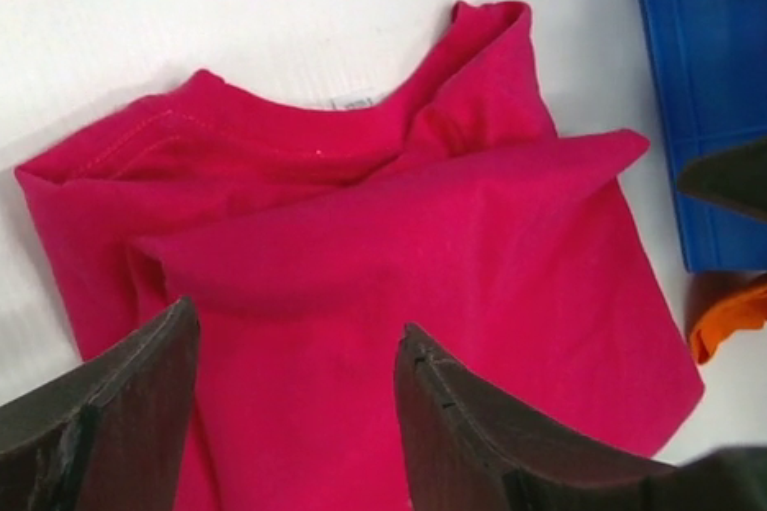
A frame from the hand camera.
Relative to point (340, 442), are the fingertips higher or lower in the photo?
higher
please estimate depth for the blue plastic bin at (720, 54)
about 36 cm
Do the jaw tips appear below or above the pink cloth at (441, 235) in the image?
below
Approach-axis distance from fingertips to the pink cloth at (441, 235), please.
about 8 cm
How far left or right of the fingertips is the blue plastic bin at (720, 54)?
right by 24 cm
